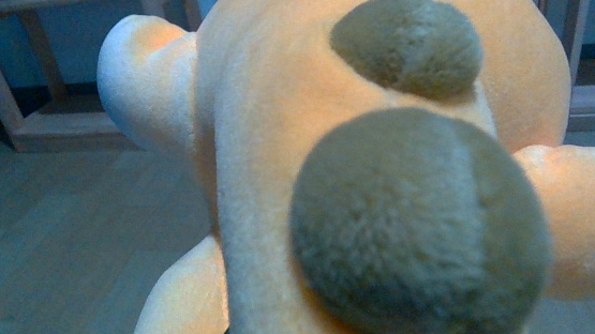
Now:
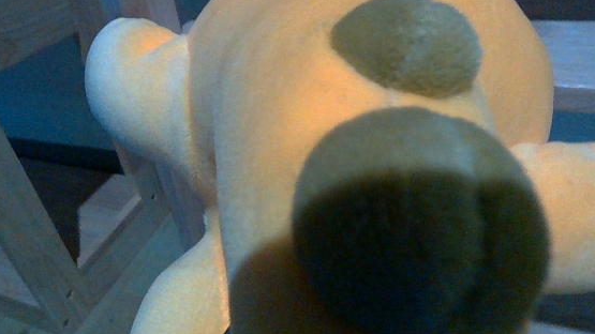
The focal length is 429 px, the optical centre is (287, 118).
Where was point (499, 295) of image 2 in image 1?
on the gripper
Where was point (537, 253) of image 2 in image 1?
on the gripper
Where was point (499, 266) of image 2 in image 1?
on the gripper
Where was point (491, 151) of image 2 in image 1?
on the gripper
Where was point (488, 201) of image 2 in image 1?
on the gripper
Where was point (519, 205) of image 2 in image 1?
on the gripper
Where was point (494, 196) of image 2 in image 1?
on the gripper
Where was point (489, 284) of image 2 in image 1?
on the gripper
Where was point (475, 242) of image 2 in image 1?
on the gripper
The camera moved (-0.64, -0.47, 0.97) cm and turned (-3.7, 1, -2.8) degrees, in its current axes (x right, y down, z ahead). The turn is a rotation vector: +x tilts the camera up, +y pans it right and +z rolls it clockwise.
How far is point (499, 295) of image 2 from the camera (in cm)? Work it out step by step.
Match in image 1: it moves with the camera, so can't triangulate
Depth ≈ 6.6 cm
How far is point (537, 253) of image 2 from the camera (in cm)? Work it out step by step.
Match in image 1: it moves with the camera, so can't triangulate
Depth ≈ 7.0 cm
